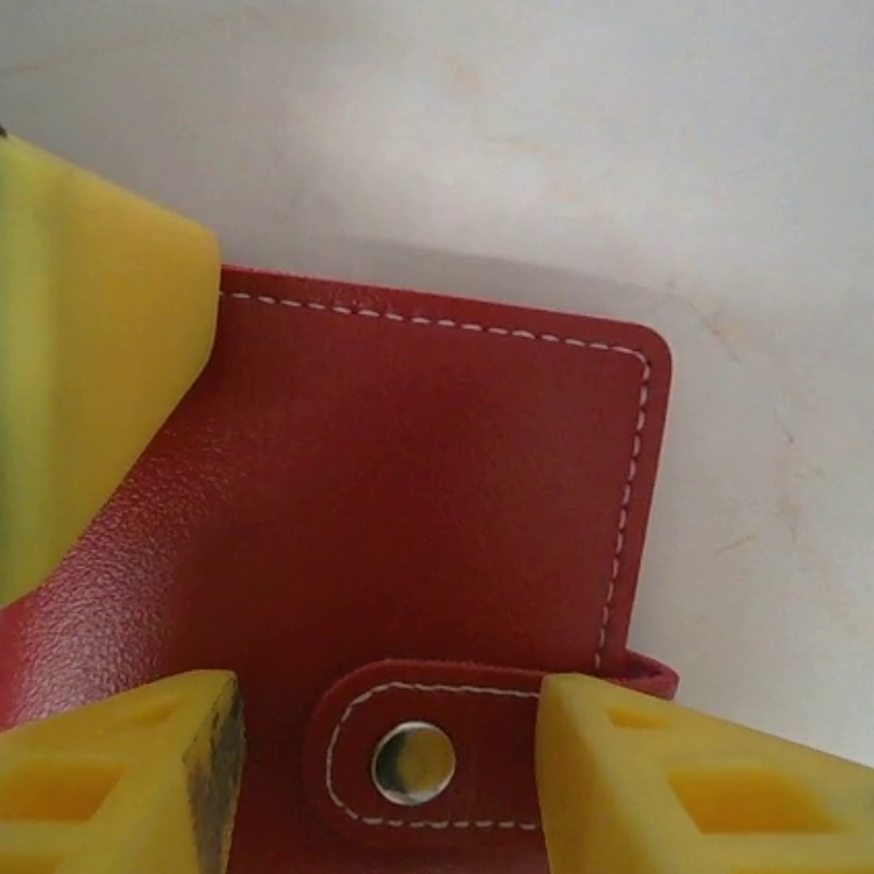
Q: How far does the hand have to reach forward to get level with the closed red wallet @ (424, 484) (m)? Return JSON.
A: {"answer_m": 0.011}
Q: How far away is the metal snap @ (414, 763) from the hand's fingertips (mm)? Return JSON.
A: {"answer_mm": 6}
